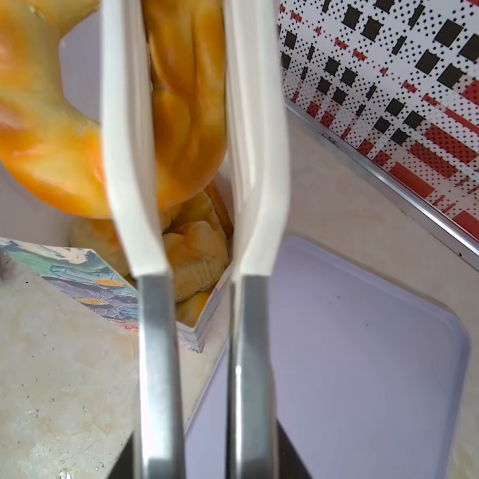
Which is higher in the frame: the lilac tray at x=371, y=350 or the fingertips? the lilac tray at x=371, y=350
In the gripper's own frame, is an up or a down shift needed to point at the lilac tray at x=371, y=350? down
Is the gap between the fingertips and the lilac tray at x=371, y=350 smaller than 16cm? nope
